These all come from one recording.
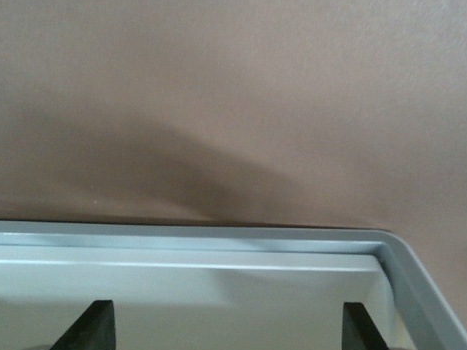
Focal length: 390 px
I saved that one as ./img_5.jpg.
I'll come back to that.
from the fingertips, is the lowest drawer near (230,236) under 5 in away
yes
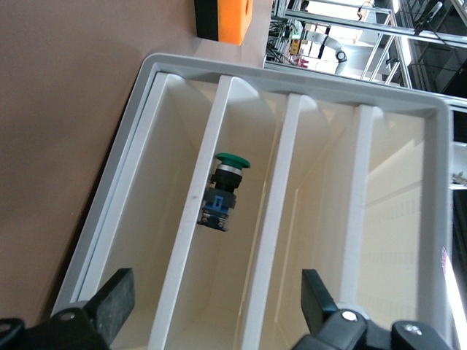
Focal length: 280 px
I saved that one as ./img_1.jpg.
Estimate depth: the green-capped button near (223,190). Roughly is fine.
11 in
